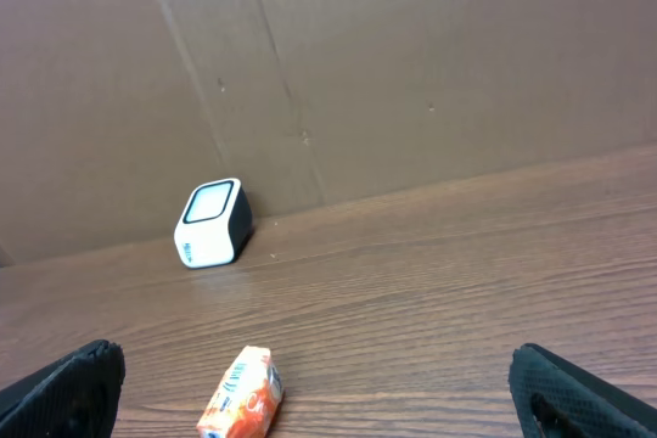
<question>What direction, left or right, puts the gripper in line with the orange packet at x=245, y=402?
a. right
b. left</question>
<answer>b.</answer>
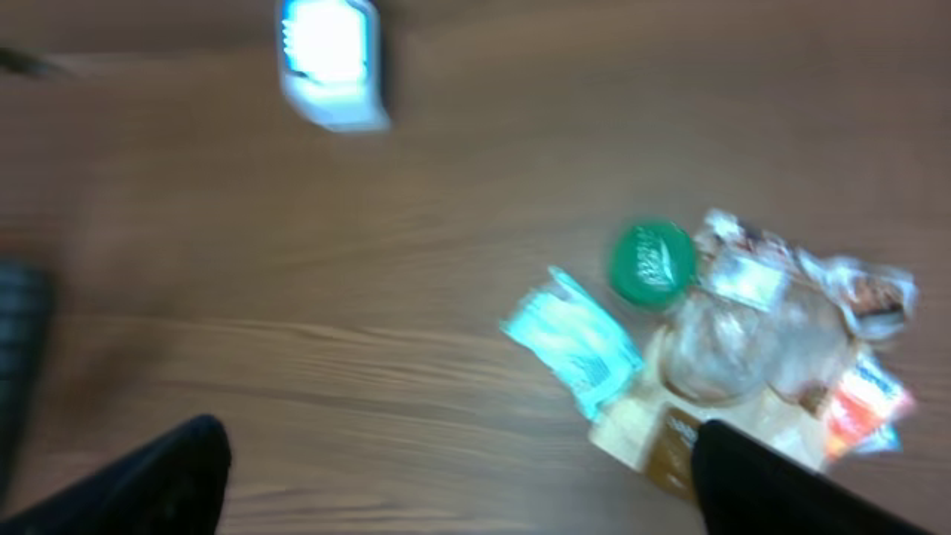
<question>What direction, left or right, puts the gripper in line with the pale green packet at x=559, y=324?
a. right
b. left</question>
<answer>a.</answer>
